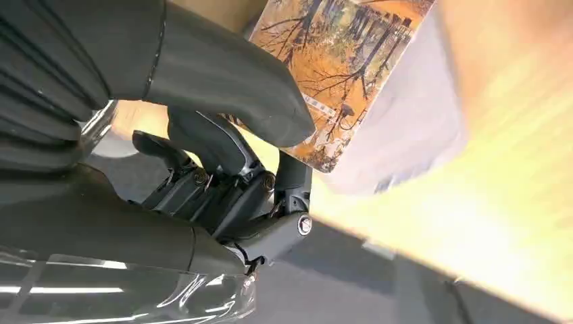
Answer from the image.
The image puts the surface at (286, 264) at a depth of 5.8 ft.
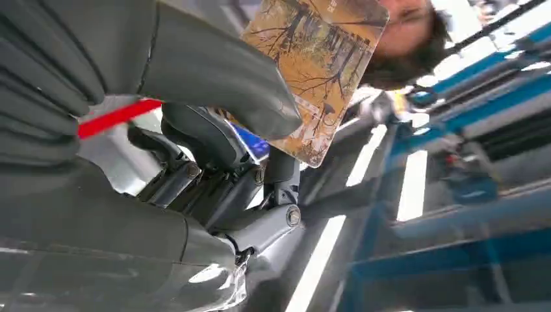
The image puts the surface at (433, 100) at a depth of 6.4 ft.
